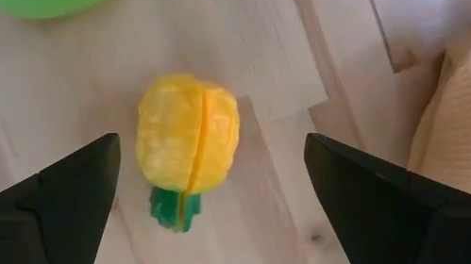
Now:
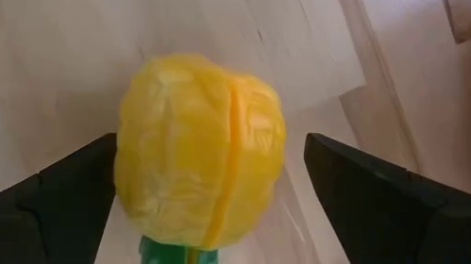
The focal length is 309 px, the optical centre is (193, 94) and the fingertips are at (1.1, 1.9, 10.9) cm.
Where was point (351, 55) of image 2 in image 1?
[317, 80]
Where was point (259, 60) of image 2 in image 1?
[251, 79]
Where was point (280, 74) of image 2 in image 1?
[267, 92]
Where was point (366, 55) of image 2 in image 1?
[328, 80]
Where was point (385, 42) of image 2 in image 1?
[342, 72]
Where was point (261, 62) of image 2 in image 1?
[253, 83]
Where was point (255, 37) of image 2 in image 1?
[248, 63]
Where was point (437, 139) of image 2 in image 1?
[380, 140]
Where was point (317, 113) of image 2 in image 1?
[294, 120]
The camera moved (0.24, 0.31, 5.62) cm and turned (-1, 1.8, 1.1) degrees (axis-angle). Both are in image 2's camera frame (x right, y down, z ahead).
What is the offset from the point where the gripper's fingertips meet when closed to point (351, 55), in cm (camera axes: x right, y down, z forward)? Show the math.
Match in image 1: (317, 80)
Lens distortion: small
Corrected for the turn = (317, 80) rotated by (1, -1.8, -1.1) degrees = (306, 73)
Disparity in x = 306 - 351 = -45 px
Pixels from centre = 306 - 193 = 113 px
Depth = (focal length * move right - pixels from centre * move ahead) / disparity = (309 * 0.24 - 113 * 5.62) / (-45) = (74.16 - 635.06) / (-45) = -560.9 / (-45) = 12.5 cm
Right of the camera = (x - centre x) * depth / focal length = (351 - 193) * 12.5 / 309 = 6.4 cm
Down from the camera = (y - centre y) * depth / focal length = (55 - 94) * 12.5 / 309 = -1.6 cm
From the fingertips = (right, down, depth) - fingertips = (6.4, -1.6, 12.5) - (1.1, 1.9, 10.9) = (5.3, -3.5, 1.6) cm
Is that point where the fingertips would close? no
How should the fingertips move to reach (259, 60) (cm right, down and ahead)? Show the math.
Match in image 1: (251, 79)
Lens distortion: small
Corrected for the turn = (251, 79) rotated by (1, -1.8, -1.1) degrees = (241, 73)
Disparity in x = 241 - 259 = -18 px
Pixels from centre = 241 - 193 = 48 px
Depth = (focal length * move right - pixels from centre * move ahead) / disparity = (309 * 0.24 - 48 * 5.62) / (-18) = (74.16 - 269.76) / (-18) = -195.6 / (-18) = 10.9 cm
Right of the camera = (x - centre x) * depth / focal length = (259 - 193) * 10.9 / 309 = 2.3 cm
Down from the camera = (y - centre y) * depth / focal length = (60 - 94) * 10.9 / 309 = -1.2 cm
From the fingertips = (right, down, depth) - fingertips = (2.3, -1.2, 10.9) - (1.1, 1.9, 10.9) = (1.2, -3.1, 0.0) cm
Is that point where the fingertips would close? no
